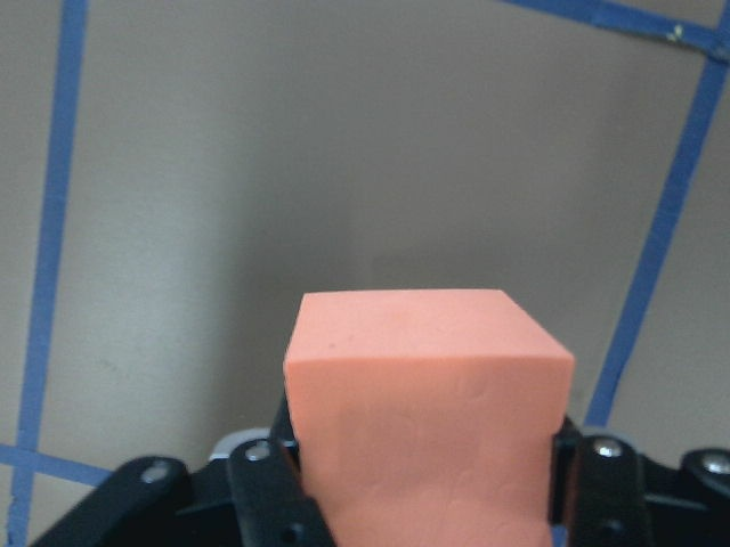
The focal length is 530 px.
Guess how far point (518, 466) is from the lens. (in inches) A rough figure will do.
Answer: It's about 5 inches away.
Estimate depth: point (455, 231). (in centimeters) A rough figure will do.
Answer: Looks like 22 centimeters.
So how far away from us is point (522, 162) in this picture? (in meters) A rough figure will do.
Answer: Its depth is about 0.21 meters.
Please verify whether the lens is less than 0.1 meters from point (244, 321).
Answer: No
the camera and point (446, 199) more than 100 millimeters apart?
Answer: Yes
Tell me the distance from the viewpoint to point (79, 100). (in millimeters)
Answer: 216 millimeters from the camera.
